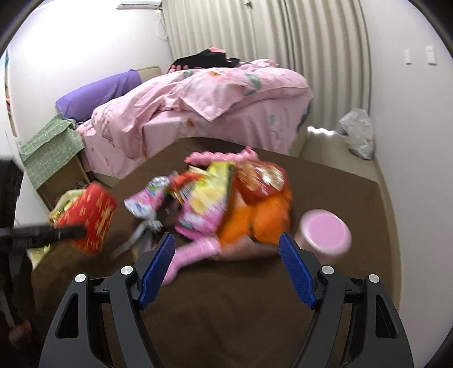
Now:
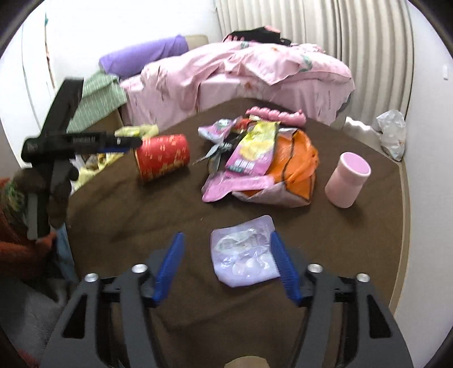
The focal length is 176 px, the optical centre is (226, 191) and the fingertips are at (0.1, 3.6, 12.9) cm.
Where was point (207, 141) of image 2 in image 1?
[135, 218]
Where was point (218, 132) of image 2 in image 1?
[150, 200]
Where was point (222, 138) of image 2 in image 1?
[152, 209]
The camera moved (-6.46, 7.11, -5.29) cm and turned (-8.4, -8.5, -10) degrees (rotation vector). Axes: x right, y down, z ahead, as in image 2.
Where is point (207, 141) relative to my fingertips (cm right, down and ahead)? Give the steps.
In image 1: (135, 218)
Lens distortion: too large to triangulate
Depth by eye: about 34.0 cm
Right of the camera: about -3.8 cm
Down from the camera: about -9.9 cm
From the fingertips = (right, down, depth) - fingertips = (-3.8, -9.9, 34.0) - (0.1, 3.6, 12.9) = (-3.9, -13.5, 21.1) cm
Between the fingers? no
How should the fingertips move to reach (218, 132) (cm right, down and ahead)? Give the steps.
In image 1: (150, 200)
Lens distortion: too large to triangulate
Depth by eye: about 32.9 cm
Right of the camera: about -1.5 cm
Down from the camera: about -11.3 cm
From the fingertips = (right, down, depth) - fingertips = (-1.5, -11.3, 32.9) - (0.1, 3.6, 12.9) = (-1.6, -14.9, 20.0) cm
Between the fingers? no
